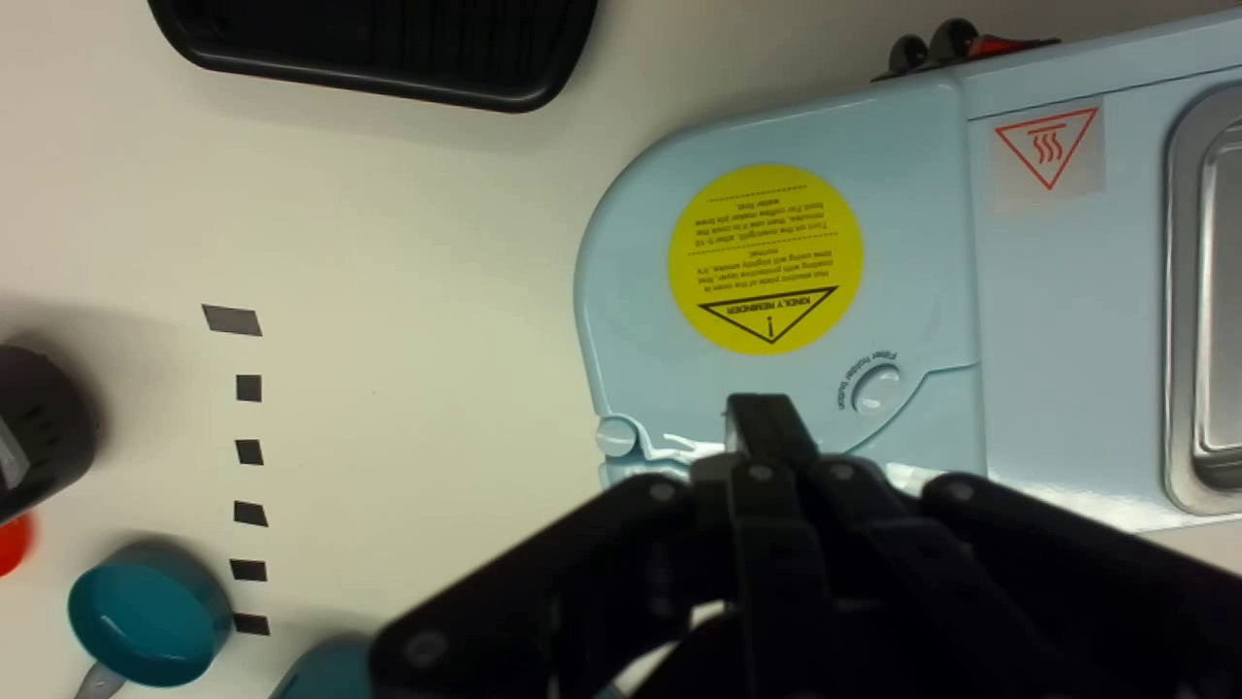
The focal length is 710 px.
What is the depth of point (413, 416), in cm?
49.8
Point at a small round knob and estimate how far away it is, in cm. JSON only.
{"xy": [617, 436], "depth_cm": 26.2}
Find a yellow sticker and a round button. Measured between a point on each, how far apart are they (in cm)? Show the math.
Yellow sticker: at (767, 259), depth ~ 23.8 cm
Round button: at (876, 389), depth ~ 24.8 cm
Offset in the image plane ~ 6.0 cm
Depth offset = 24.8 - 23.8 = 1.0 cm
Distance = sqrt(offset in the image plane**2 + depth offset**2) = sqrt(6.0**2 + 1.0**2) = 6.1 cm
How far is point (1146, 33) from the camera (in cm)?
22.0
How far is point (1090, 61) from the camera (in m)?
0.221
